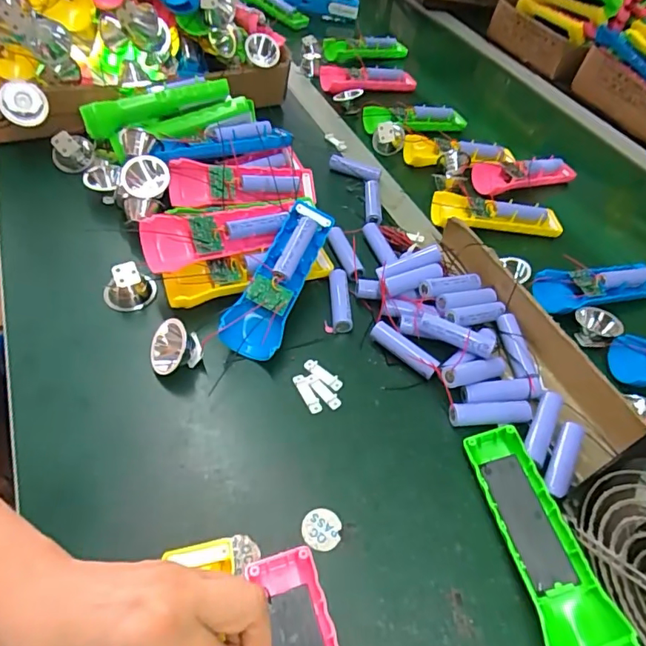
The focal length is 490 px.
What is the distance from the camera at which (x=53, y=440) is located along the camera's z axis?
376 mm

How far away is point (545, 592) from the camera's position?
326mm

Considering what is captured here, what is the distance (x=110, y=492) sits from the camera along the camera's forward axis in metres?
0.355

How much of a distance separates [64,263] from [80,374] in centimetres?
14.3

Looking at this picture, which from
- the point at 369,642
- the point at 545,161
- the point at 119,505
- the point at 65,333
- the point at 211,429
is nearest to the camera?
the point at 369,642

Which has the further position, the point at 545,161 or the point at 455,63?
the point at 455,63

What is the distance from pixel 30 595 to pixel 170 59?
602 millimetres

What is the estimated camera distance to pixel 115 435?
379mm

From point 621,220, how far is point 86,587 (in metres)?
0.947

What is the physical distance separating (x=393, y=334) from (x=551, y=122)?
0.788 m

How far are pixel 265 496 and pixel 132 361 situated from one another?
16.4 cm

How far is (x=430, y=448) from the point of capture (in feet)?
1.294

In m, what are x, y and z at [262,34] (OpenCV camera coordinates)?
(-0.079, -0.379, 0.637)

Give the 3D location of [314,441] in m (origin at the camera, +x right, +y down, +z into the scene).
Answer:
(-0.006, 0.092, 0.390)

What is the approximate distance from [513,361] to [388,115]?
1.400 feet

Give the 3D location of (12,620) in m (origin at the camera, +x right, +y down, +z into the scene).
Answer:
(-0.132, 0.127, 0.222)

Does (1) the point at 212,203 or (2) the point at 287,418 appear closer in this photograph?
(2) the point at 287,418

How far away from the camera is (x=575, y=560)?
0.327m

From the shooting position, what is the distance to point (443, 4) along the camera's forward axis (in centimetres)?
100.7

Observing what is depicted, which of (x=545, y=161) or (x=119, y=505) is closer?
(x=119, y=505)

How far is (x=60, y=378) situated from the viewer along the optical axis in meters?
0.408

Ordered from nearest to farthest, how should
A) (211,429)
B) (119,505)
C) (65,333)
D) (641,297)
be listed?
(119,505), (211,429), (65,333), (641,297)

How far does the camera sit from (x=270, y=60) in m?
0.646
